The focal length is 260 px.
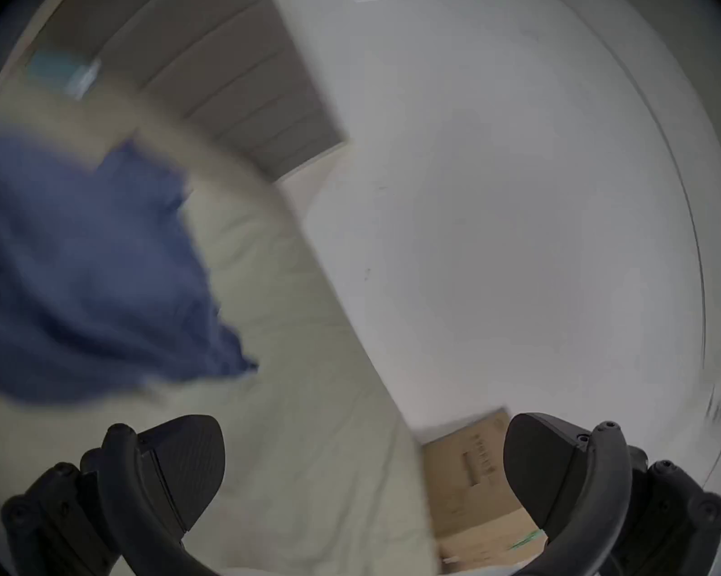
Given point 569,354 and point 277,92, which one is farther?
point 569,354

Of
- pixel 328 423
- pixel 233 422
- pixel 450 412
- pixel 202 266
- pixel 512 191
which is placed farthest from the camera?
pixel 450 412

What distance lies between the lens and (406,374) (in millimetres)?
1132

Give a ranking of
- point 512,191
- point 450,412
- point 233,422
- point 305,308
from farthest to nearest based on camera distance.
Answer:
point 450,412 > point 512,191 > point 305,308 > point 233,422

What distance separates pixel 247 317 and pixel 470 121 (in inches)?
48.44

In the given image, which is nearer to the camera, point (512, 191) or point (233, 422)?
point (233, 422)

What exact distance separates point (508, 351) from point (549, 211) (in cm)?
68.8

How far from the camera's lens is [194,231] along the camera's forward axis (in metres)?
0.385

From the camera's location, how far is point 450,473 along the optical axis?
87.0 cm

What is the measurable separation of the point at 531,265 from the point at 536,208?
0.881ft

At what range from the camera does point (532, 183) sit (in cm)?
96.3

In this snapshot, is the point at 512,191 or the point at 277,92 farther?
the point at 512,191

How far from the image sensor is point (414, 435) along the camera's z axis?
44.44 inches

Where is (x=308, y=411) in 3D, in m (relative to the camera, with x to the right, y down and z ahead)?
(-0.105, 0.245, 0.470)

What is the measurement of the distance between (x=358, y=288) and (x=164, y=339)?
90.7 centimetres

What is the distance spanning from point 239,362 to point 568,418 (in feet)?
5.323

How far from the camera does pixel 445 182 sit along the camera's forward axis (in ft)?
3.390

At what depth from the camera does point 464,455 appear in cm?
93.4

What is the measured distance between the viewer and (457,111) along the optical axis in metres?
0.985

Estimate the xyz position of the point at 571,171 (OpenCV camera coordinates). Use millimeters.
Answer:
(1038, -592, 911)

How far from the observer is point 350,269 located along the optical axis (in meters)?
1.125

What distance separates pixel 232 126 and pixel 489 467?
59.13 inches

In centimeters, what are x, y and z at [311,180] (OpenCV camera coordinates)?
(-22.4, -49.5, 111.1)
